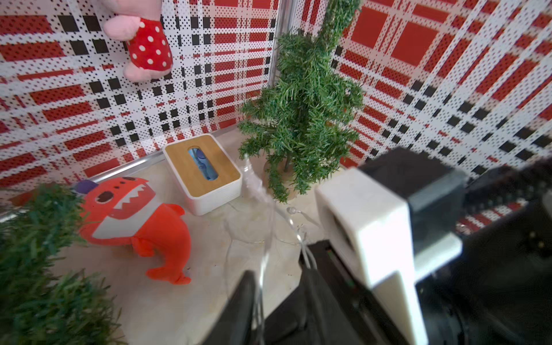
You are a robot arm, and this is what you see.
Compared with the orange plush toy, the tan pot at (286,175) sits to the right in the photo.
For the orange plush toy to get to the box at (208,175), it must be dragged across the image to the right.
